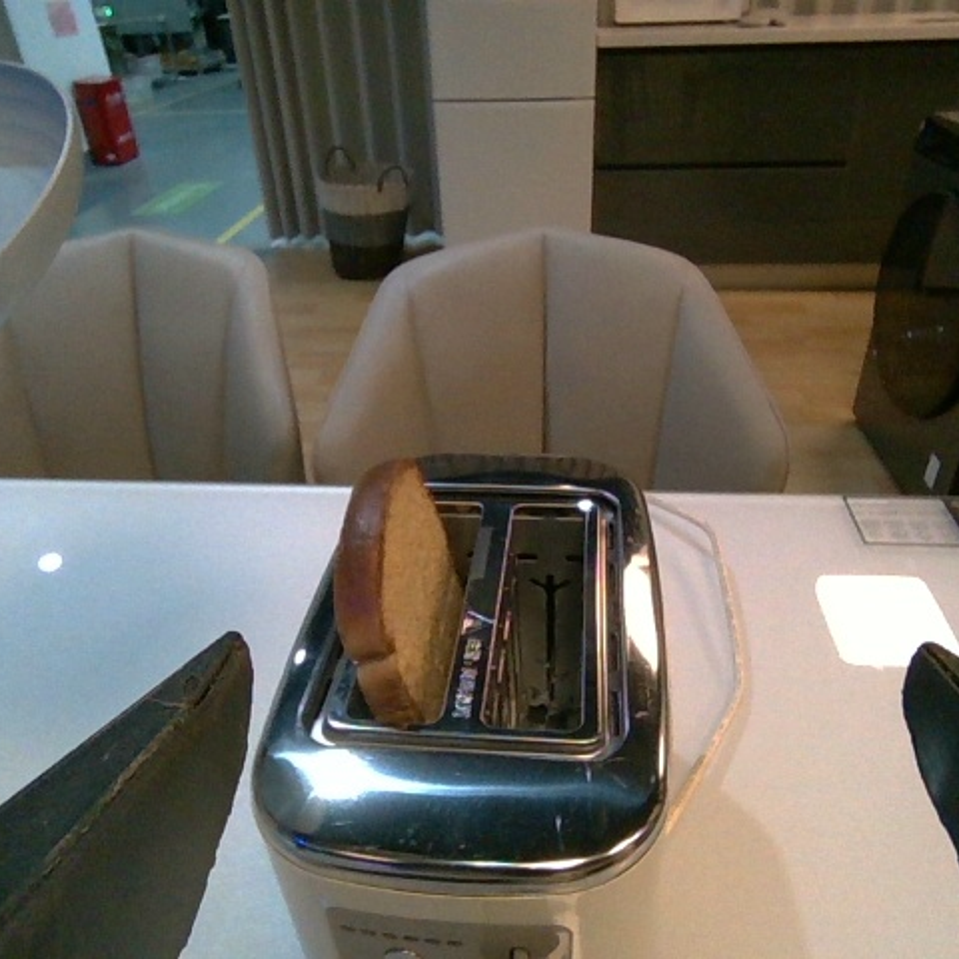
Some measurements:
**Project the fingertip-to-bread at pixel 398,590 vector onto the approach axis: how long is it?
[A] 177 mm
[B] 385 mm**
A

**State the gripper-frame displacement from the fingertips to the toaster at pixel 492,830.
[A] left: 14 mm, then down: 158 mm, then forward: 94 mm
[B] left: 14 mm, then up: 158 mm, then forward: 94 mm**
A

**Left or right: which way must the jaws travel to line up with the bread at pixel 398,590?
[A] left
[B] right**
A

